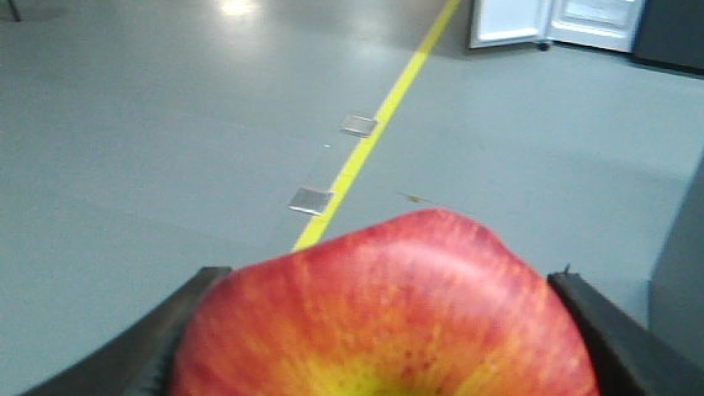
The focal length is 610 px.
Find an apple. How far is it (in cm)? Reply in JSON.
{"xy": [398, 348], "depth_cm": 8.7}
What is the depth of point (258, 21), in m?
2.864
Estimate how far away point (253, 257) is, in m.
1.717
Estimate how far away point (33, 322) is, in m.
1.537
